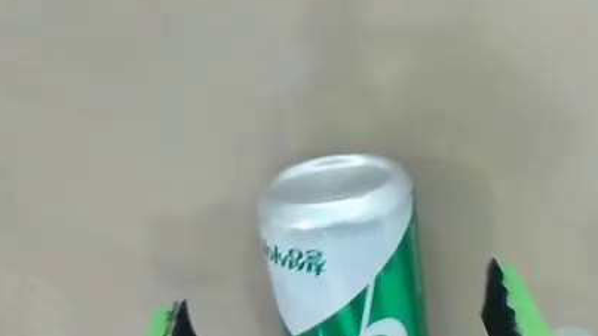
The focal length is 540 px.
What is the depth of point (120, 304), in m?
0.221
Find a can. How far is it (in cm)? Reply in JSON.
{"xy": [337, 214], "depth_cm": 15.5}
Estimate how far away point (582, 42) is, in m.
0.180
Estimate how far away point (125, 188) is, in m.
0.205
